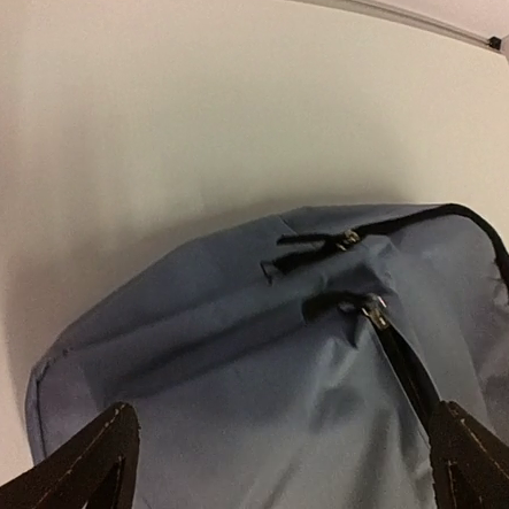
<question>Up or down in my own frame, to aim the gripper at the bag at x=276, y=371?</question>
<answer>Down.</answer>
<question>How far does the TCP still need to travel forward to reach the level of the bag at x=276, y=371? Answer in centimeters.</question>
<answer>7.0cm.</answer>
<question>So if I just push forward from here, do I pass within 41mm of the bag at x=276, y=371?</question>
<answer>No.</answer>
